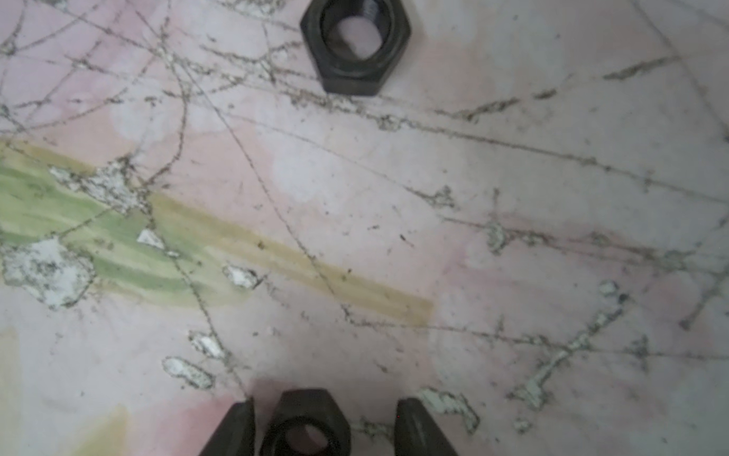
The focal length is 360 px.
Operator: Distance between the surface at (26, 122) and the surface at (246, 331) please
Give it in mm. Digits only.
Robot: 83
Operator: Please tell me the depth of the surface at (26, 122) as seen from the camera. Give it in mm. Digits only.
Robot: 88
Operator: If I'm looking through this camera, how far away is the surface at (624, 348) in mm? Digits only.
Robot: 103
Operator: Give the depth of the surface at (286, 364) relative to the camera. Give it in mm. Digits only.
Robot: 97
Operator: What is the depth value of the surface at (403, 345) in mm? Digits only.
Robot: 99
Operator: how far is it the surface at (286, 364) to the surface at (403, 345)
Give it in mm. Digits only.
Robot: 32
Operator: Range to the surface at (246, 331) in mm? Digits only.
Robot: 95
Operator: Checking: how far is the surface at (120, 160) from my camera right now in mm? Digits only.
Robot: 90
